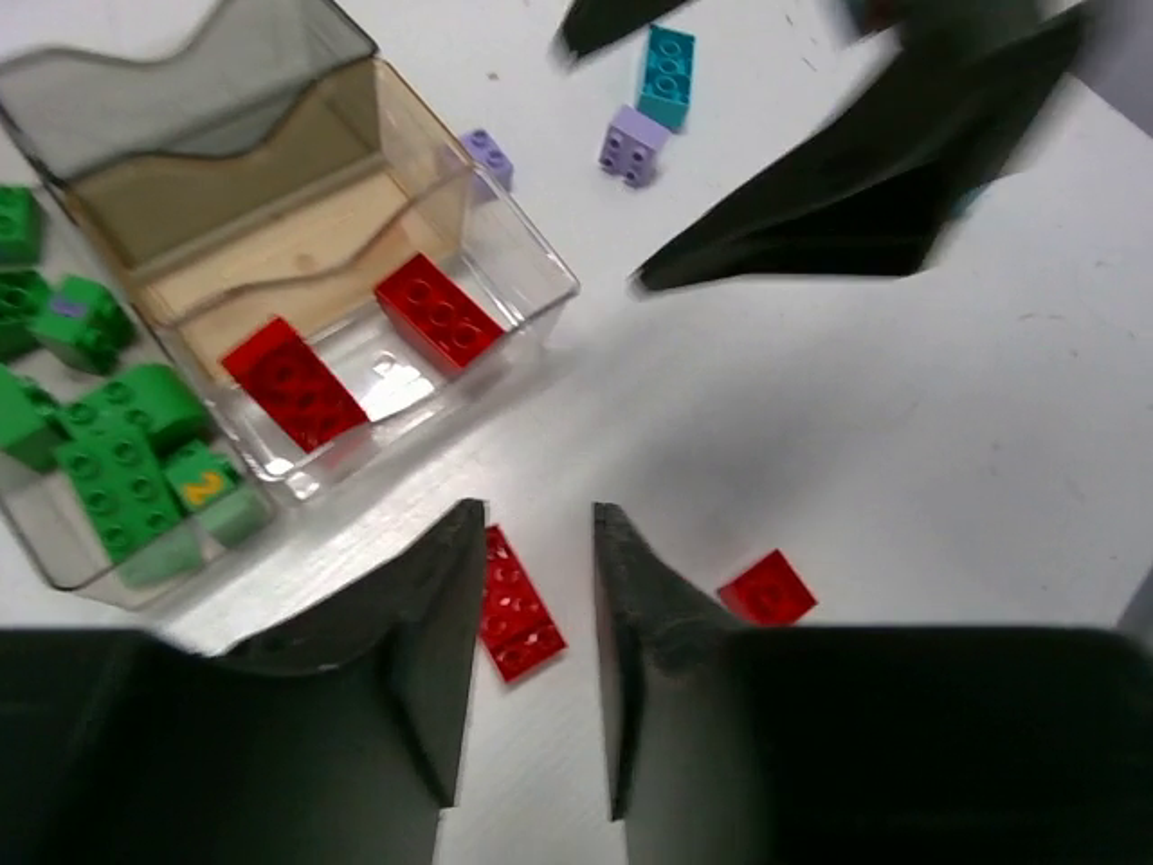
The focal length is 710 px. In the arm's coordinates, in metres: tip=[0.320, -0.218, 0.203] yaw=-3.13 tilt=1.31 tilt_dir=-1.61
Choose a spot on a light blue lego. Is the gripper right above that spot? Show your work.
Light blue lego: pixel (667, 80)
Where the gripper would land: (477, 645)
Offset right in the image ≈ 0.097 m
Offset up in the image ≈ 0.340 m
Image right, in the arm's axes = (cos(yaw), sin(yaw)) = (cos(-3.13), sin(-3.13)) = (-1.000, -0.012)
Image up, in the arm's axes = (-sin(yaw), cos(yaw)) = (0.012, -1.000)
Move = offset right × image right + offset up × image up = 0.097 × (-1.000, -0.012) + 0.340 × (0.012, -1.000) = (-0.093, -0.341) m
Target = tip + move = (0.320, -0.218) + (-0.093, -0.341) = (0.227, -0.559) m
Length of the move = √((-0.093)² + (-0.341)²) = 0.353 m
Lined up (within 0.02 m)? 0.353 ≥ 0.02, so no
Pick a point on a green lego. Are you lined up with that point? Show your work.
Green lego: pixel (81, 325)
Where the gripper would land: (477, 645)
Offset right in the image ≈ -0.183 m
Offset up in the image ≈ 0.124 m
Image right, in the arm's axes = (cos(yaw), sin(yaw)) = (cos(-3.13), sin(-3.13)) = (-1.000, -0.012)
Image up, in the arm's axes = (-sin(yaw), cos(yaw)) = (0.012, -1.000)
Move = offset right × image right + offset up × image up = -0.183 × (-1.000, -0.012) + 0.124 × (0.012, -1.000) = (0.184, -0.122) m
Target = tip + move = (0.320, -0.218) + (0.184, -0.122) = (0.504, -0.340) m
Length of the move = √(0.184² + (-0.122)²) = 0.221 m
Lined up (within 0.02 m)? 0.221 ≥ 0.02, so no
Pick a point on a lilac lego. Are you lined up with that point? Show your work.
Lilac lego: pixel (635, 139)
Where the gripper would land: (477, 645)
Offset right in the image ≈ 0.071 m
Offset up in the image ≈ 0.277 m
Image right, in the arm's axes = (cos(yaw), sin(yaw)) = (cos(-3.13), sin(-3.13)) = (-1.000, -0.012)
Image up, in the arm's axes = (-sin(yaw), cos(yaw)) = (0.012, -1.000)
Move = offset right × image right + offset up × image up = 0.071 × (-1.000, -0.012) + 0.277 × (0.012, -1.000) = (-0.068, -0.278) m
Target = tip + move = (0.320, -0.218) + (-0.068, -0.278) = (0.252, -0.496) m
Length of the move = √((-0.068)² + (-0.278)²) = 0.286 m
Lined up (within 0.02 m)? 0.286 ≥ 0.02, so no
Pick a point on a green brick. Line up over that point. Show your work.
Green brick: pixel (29, 298)
Where the gripper would land: (477, 645)
Offset right in the image ≈ -0.217 m
Offset up in the image ≈ 0.146 m
Image right, in the arm's axes = (cos(yaw), sin(yaw)) = (cos(-3.13), sin(-3.13)) = (-1.000, -0.012)
Image up, in the arm's axes = (-sin(yaw), cos(yaw)) = (0.012, -1.000)
Move = offset right × image right + offset up × image up = -0.217 × (-1.000, -0.012) + 0.146 × (0.012, -1.000) = (0.219, -0.143) m
Target = tip + move = (0.320, -0.218) + (0.219, -0.143) = (0.539, -0.361) m
Length of the move = √(0.219² + (-0.143)²) = 0.262 m
Lined up before moving (within 0.02 m)? 0.262 ≥ 0.02, so no
